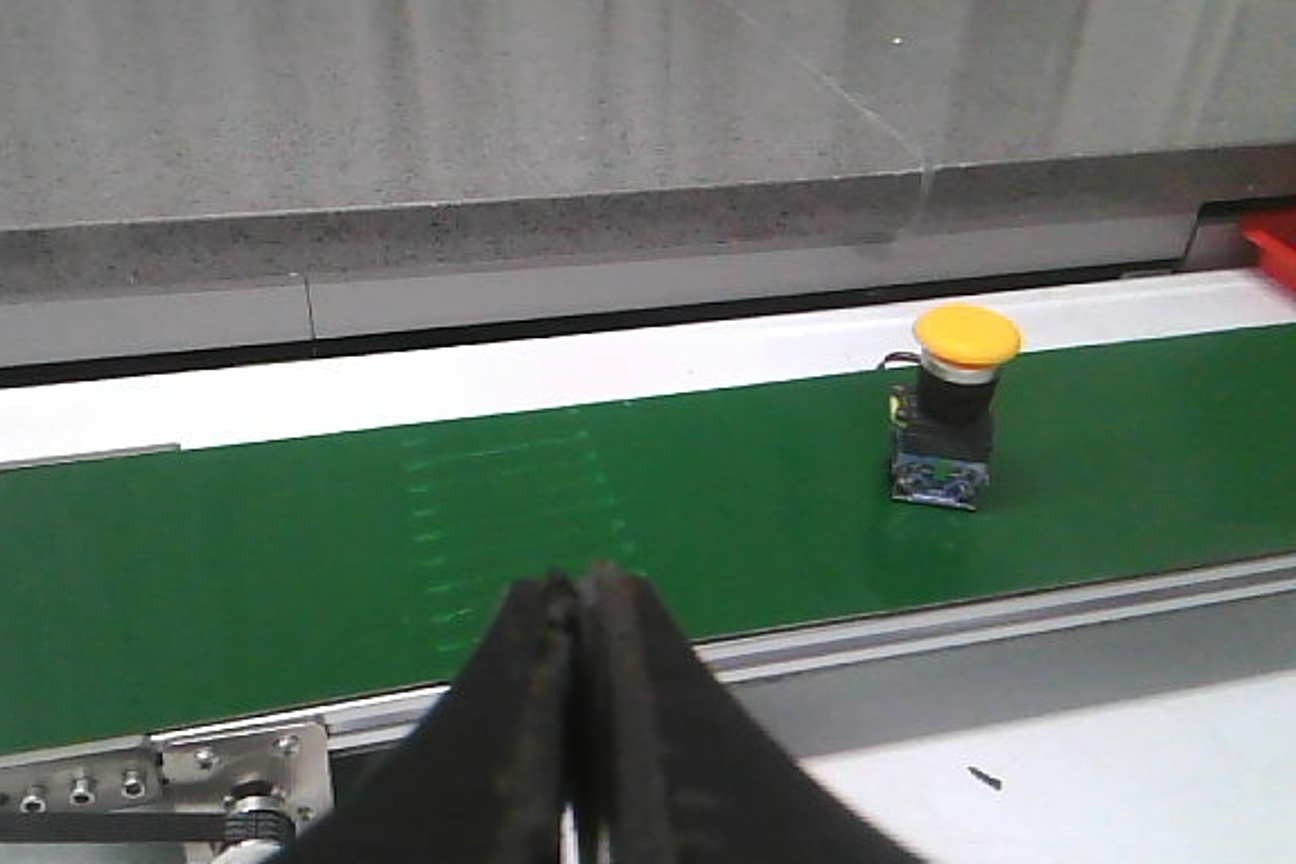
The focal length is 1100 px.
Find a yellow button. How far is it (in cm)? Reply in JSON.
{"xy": [967, 334], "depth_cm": 42.8}
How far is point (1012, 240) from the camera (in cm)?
72.7
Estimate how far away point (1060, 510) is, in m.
0.439
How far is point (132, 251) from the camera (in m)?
0.594
